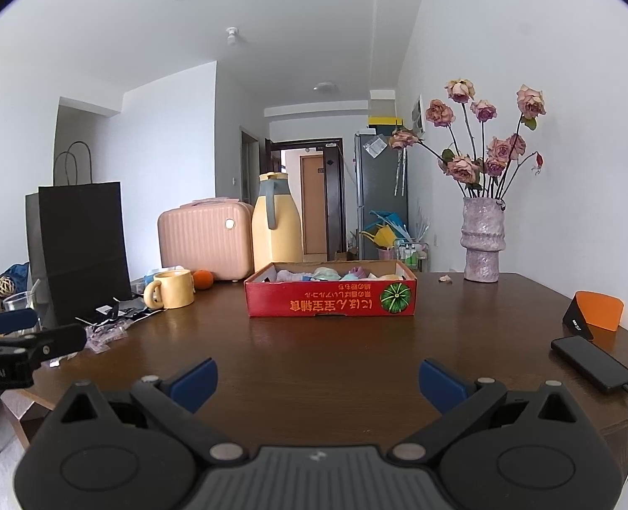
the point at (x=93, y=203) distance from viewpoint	61 centimeters.
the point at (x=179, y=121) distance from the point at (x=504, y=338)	350 centimeters.
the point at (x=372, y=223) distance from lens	332 centimeters.
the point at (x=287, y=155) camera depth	540 centimeters.
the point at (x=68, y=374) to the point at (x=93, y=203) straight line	43 centimeters.
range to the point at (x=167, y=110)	297 centimeters.
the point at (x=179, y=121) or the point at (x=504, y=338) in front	The point at (x=504, y=338).
